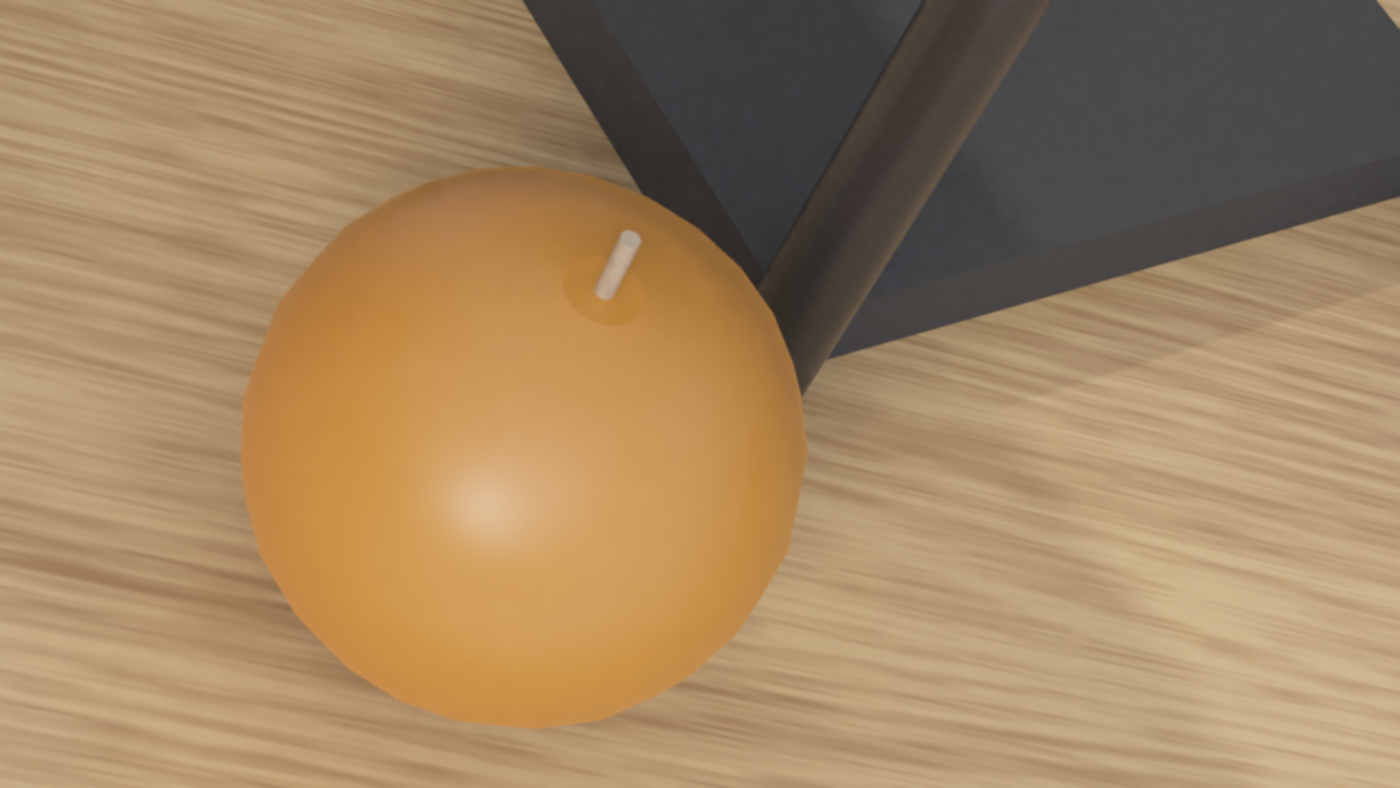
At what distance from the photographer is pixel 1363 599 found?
0.426 metres

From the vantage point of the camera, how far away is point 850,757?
0.375 m

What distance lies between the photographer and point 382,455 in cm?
31.1

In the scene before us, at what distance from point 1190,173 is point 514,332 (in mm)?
173

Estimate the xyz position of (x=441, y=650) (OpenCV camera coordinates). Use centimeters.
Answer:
(-3.1, 3.1, 31.9)

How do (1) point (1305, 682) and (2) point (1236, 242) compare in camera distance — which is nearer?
(1) point (1305, 682)

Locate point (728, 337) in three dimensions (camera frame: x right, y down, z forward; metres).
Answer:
(0.003, -0.007, 0.326)

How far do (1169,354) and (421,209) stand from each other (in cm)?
16.2

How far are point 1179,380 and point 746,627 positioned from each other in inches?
3.95

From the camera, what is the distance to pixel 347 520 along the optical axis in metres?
0.315

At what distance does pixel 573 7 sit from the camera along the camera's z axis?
42.8 cm

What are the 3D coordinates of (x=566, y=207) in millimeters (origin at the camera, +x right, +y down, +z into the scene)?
(-16, -23, 328)

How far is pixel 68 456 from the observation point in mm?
360

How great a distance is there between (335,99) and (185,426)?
0.069 metres

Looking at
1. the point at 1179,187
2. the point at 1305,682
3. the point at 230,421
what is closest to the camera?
the point at 230,421

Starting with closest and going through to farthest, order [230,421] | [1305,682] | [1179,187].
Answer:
1. [230,421]
2. [1305,682]
3. [1179,187]

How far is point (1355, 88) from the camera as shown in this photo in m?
0.477

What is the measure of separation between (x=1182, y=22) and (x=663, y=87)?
0.107 metres

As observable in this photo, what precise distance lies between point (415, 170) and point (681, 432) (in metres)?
0.111

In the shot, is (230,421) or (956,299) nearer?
(230,421)

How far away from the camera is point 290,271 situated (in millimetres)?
391

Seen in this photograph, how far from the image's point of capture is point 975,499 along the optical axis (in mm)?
411
